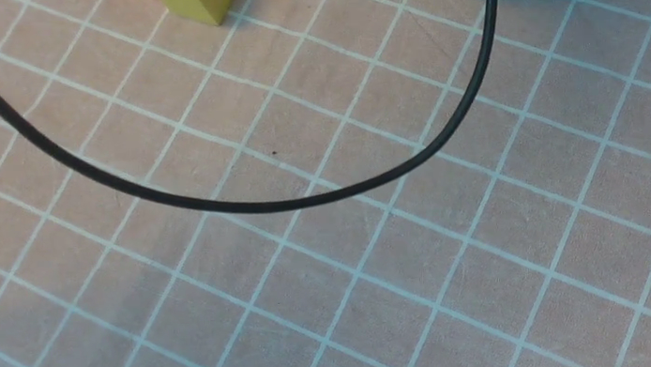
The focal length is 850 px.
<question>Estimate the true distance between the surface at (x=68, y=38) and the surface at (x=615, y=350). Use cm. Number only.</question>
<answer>39.1</answer>
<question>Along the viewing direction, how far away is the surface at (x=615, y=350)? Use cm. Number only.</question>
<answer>41.2</answer>
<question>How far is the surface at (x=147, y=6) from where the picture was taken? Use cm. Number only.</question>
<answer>56.7</answer>
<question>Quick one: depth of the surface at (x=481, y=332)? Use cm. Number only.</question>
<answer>43.5</answer>
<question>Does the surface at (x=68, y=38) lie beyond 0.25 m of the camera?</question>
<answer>Yes</answer>
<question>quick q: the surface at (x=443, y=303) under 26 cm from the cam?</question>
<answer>No</answer>
